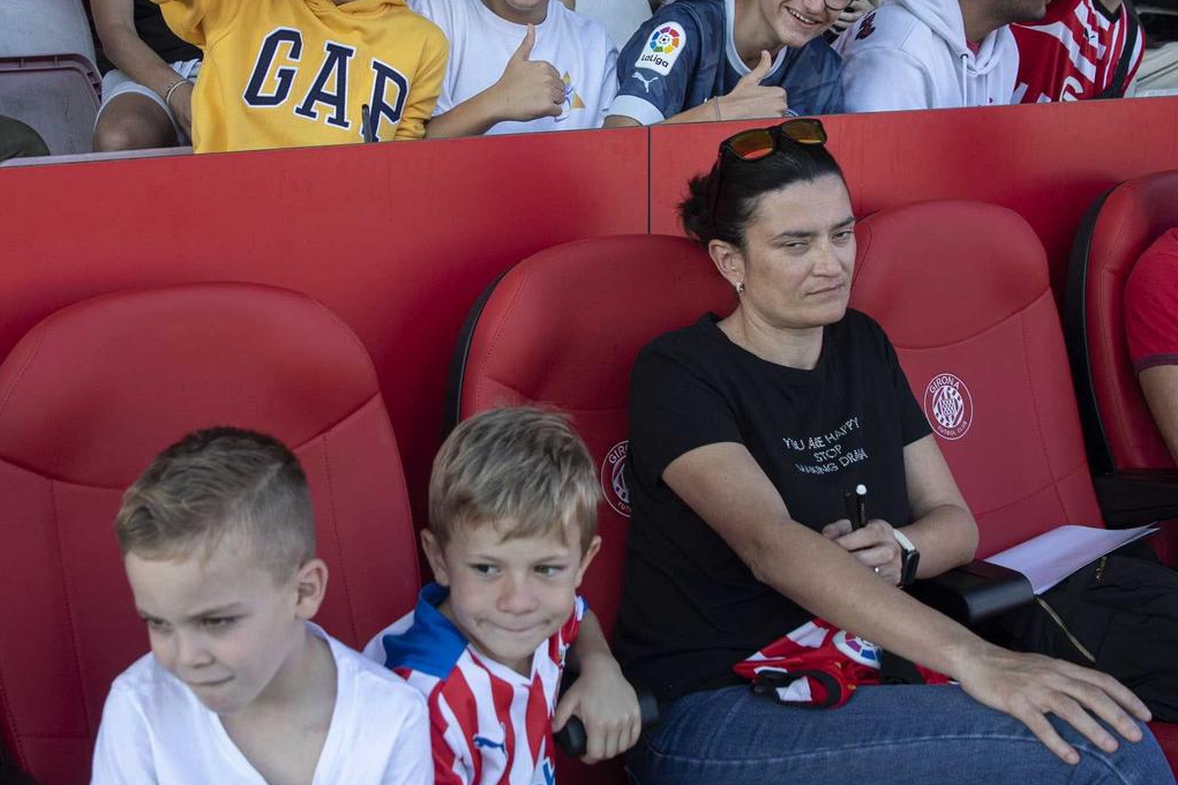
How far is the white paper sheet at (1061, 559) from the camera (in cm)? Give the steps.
Opposite edges: (989, 562), (1153, 529)
Actual size ~ 25.2 cm
Size in the image = sqrt((1153 - 989)**2 + (562 - 529)**2) = 167 px
Focal length ~ 1540 px
Depth = focal length * actual size / size in the image = 1540 * 25.2 / 167 = 232.4 cm
